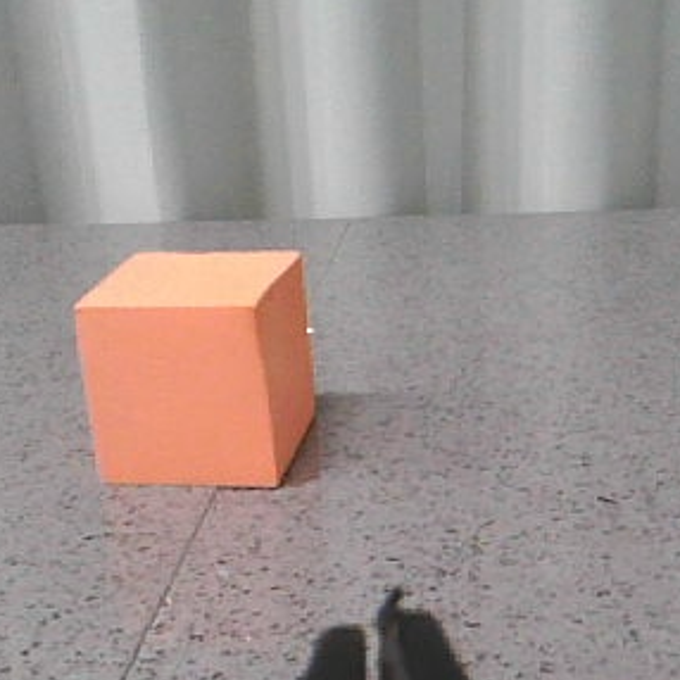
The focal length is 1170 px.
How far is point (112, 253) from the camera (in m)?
0.648
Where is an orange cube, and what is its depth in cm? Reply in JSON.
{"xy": [193, 364], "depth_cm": 36.5}
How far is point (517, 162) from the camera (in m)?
0.686
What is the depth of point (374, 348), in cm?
48.7
